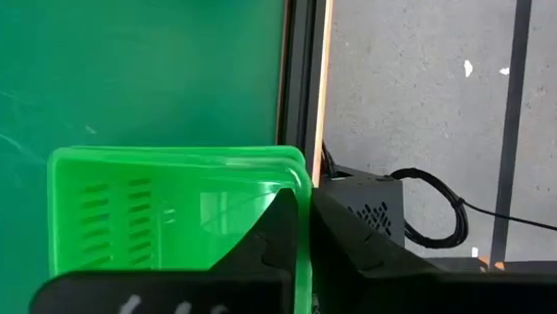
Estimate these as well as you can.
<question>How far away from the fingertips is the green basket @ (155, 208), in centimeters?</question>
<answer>It measures 10.5 centimetres.</answer>
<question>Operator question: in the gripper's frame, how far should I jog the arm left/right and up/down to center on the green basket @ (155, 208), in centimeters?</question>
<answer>Go 7.2 centimetres left and 4.1 centimetres down.</answer>
